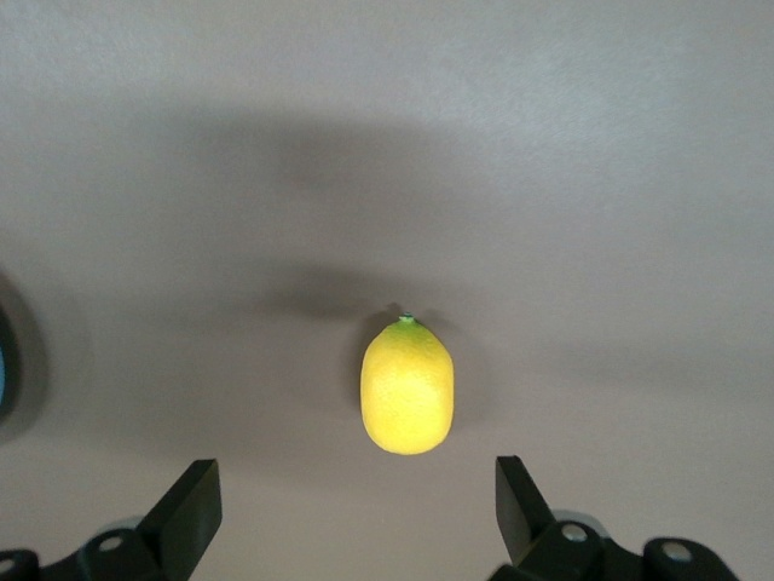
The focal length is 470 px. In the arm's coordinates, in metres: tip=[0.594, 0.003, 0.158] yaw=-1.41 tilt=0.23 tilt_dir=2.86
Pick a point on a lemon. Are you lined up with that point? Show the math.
Lemon: pixel (406, 375)
Going straight down, the gripper lands at: (394, 305)
Offset right in the picture ≈ 0.012 m
Offset up in the picture ≈ -0.022 m
Picture right, in the arm's axes = (cos(yaw), sin(yaw)) = (cos(-1.41), sin(-1.41)) = (0.160, -0.987)
Picture up, in the arm's axes = (-sin(yaw), cos(yaw)) = (0.987, 0.160)
Move = offset right × picture right + offset up × picture up = 0.012 × (0.160, -0.987) + (-0.022) × (0.987, 0.160) = (-0.020, -0.015) m
Target = tip + move = (0.594, 0.003) + (-0.020, -0.015) = (0.574, -0.012) m
Distance to move = √((-0.020)² + (-0.015)²) = 0.025 m
Lined up (within 0.02 m)? 0.025 ≥ 0.02, so no
